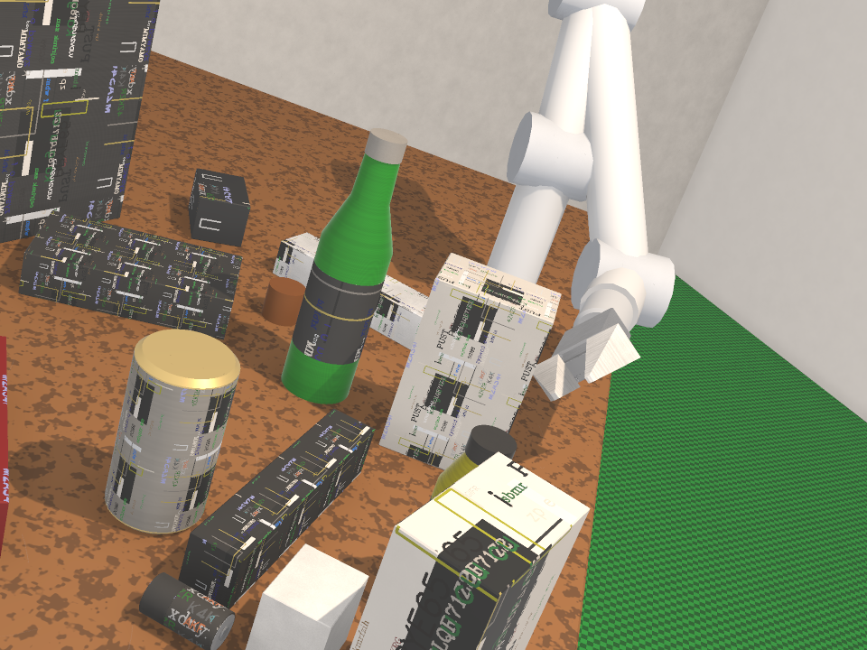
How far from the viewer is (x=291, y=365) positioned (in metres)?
0.878

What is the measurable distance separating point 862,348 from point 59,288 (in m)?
3.324

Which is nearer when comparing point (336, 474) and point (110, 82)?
point (336, 474)

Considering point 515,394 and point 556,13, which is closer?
point 515,394

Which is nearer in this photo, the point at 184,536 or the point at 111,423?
the point at 184,536

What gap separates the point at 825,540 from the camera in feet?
9.360

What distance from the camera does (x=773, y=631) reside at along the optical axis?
2.418 meters

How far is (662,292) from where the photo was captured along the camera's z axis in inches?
39.15

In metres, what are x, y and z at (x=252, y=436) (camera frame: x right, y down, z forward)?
(-0.140, 0.086, 0.811)

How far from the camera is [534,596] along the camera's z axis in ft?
1.805

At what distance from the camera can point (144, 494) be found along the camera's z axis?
2.174 feet

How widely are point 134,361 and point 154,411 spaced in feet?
0.110

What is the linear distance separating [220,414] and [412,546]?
0.207 m

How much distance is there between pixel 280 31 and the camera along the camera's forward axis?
3154 mm

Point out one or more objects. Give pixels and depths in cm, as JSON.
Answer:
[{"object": "bottle", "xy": [346, 280], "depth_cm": 82.9}]

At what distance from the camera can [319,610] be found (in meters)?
0.589

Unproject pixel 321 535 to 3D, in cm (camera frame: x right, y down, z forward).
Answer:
(-7.9, 14.7, 73.2)

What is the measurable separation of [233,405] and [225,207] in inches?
11.96
